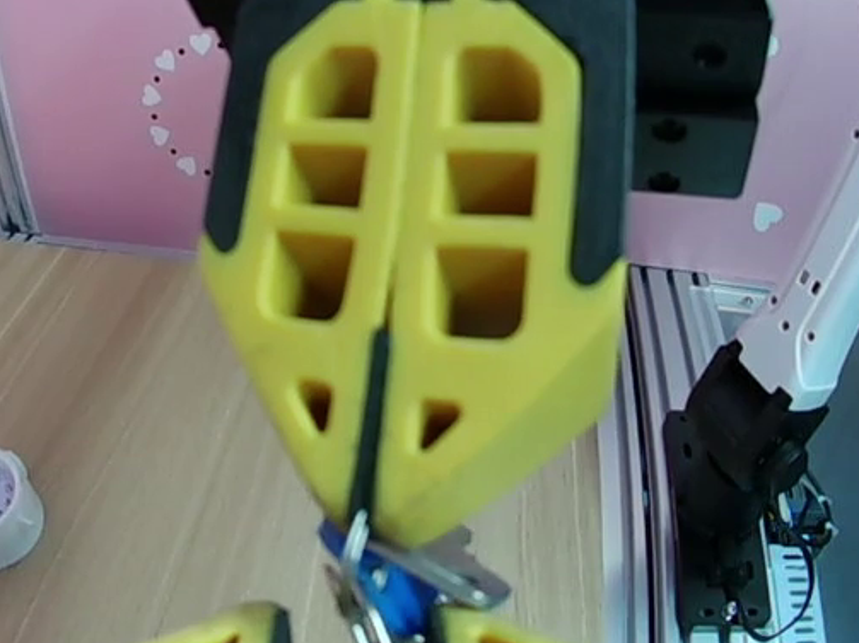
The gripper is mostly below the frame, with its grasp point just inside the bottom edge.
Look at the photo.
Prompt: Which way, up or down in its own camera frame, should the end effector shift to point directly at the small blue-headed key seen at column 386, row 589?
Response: up

